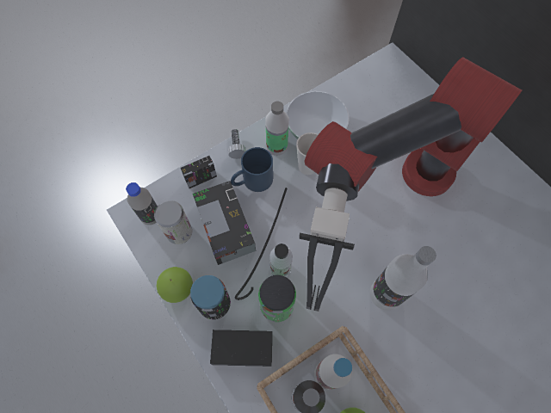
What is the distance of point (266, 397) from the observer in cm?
84.6

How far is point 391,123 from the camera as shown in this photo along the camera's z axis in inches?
29.84

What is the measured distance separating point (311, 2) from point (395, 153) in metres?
1.889

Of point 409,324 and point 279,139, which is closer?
point 409,324

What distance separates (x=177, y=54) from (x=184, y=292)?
63.10 inches

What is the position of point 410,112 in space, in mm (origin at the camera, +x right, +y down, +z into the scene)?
(234, -163, 748)

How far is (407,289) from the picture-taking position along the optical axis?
0.826 meters

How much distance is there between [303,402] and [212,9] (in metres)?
2.130

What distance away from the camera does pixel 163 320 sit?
5.422ft

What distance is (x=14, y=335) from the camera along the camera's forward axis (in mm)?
1628

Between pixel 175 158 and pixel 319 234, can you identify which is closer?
pixel 319 234

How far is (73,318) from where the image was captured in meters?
1.654

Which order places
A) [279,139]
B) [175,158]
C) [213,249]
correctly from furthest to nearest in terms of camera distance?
[175,158], [279,139], [213,249]

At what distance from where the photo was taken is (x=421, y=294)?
1015 millimetres

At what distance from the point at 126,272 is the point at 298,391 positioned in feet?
3.652

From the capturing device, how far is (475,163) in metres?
1.162

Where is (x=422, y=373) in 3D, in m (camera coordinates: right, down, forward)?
(0.321, 0.366, 0.943)
